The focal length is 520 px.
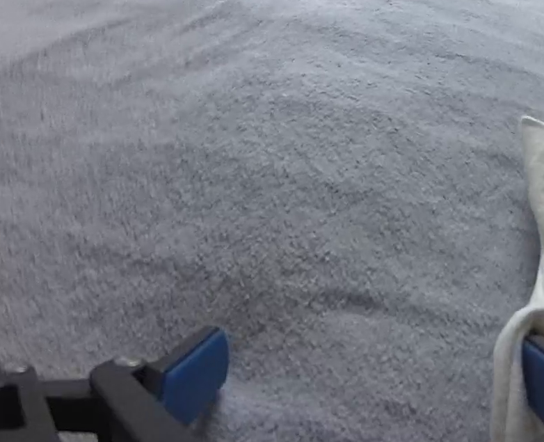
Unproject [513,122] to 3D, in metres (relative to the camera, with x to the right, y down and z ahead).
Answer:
(0.142, -0.059, 0.282)

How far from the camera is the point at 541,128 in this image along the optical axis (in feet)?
0.759

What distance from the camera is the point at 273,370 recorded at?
0.160 metres

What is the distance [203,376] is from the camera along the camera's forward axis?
0.130m

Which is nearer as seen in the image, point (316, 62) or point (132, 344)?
point (132, 344)

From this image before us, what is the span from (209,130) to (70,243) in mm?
92

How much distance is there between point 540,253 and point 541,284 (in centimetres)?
3.6

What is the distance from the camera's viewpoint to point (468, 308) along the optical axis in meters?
0.179

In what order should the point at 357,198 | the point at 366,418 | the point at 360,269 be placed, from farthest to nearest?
the point at 357,198 > the point at 360,269 > the point at 366,418

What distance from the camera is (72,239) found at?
19.6 cm

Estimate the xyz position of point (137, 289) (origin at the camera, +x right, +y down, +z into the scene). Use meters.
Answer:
(-0.048, 0.024, 0.181)

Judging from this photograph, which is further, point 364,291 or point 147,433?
point 364,291

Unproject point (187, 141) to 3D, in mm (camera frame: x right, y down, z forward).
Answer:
(-41, -37, 245)

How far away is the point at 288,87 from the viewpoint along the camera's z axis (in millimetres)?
289

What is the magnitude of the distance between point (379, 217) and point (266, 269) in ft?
0.182

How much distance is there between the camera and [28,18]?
0.361 metres

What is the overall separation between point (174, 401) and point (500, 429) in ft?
0.300

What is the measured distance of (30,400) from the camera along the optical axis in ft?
0.277

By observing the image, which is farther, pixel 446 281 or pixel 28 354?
pixel 446 281

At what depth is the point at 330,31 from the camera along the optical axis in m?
0.355

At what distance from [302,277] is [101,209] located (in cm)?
8.8

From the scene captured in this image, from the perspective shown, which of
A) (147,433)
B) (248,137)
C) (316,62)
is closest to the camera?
(147,433)

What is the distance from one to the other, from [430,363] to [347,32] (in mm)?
267
